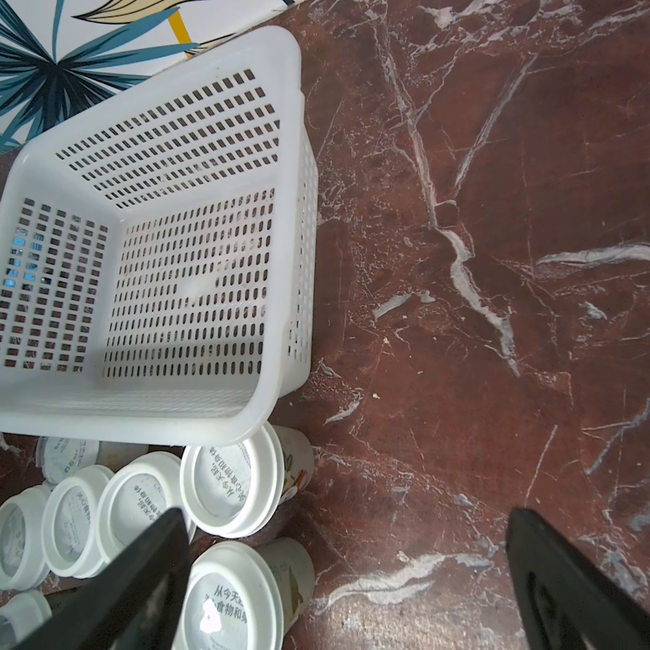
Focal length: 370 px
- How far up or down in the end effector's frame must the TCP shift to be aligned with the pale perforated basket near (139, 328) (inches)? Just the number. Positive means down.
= 3.8
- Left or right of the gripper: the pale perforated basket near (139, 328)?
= left
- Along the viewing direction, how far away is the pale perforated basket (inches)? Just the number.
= 15.5
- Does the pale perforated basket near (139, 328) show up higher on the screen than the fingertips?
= yes
